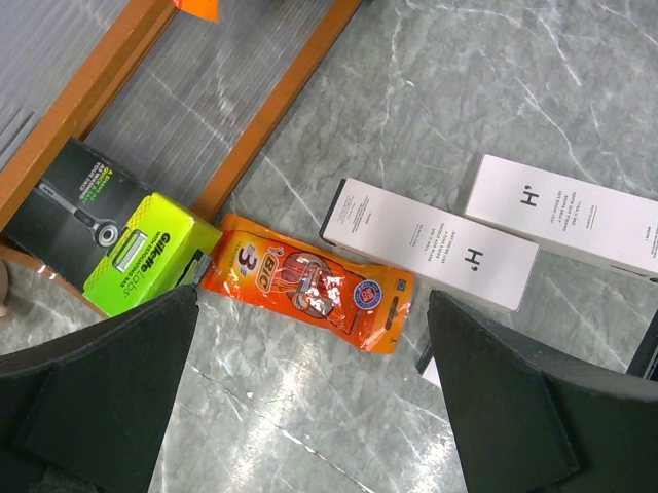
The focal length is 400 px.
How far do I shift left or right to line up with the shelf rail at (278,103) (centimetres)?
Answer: left by 4.5
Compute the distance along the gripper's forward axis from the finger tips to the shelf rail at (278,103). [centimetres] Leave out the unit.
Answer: 26.6
